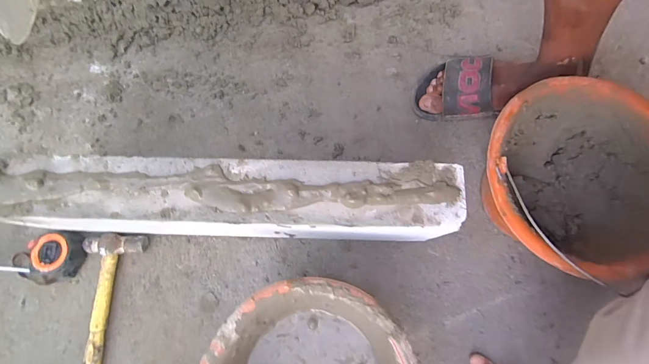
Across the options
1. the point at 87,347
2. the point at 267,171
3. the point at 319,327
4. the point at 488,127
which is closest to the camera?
the point at 267,171

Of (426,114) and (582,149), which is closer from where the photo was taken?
(582,149)

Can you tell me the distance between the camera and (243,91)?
25.37 inches

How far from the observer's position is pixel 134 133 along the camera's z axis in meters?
0.622

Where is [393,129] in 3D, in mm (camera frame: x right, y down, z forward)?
(126, -95, 619)

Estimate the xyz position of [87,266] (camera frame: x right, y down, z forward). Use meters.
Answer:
(-0.394, 0.141, 0.565)

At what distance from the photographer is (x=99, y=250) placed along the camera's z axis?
0.540 metres

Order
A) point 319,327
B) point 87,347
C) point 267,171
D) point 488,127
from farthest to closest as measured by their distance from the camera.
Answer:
point 488,127 → point 87,347 → point 319,327 → point 267,171

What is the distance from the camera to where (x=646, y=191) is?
18.52 inches

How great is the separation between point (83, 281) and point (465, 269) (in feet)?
2.051

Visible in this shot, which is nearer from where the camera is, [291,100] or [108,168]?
[108,168]

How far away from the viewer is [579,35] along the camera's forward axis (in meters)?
0.447

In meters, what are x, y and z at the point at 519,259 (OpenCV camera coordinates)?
(0.319, 0.126, 0.557)

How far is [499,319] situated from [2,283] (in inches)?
31.87

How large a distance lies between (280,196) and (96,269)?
1.325ft

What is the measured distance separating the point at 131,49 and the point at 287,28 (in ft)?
1.013

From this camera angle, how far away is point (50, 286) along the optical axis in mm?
557

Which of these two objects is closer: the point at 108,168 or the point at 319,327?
the point at 108,168

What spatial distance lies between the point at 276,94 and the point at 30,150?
18.18 inches

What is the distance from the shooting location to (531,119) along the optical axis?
1.639ft

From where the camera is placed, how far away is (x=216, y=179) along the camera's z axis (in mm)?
383

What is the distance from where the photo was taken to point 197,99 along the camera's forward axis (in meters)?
0.638

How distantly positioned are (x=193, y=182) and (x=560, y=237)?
50.7 centimetres
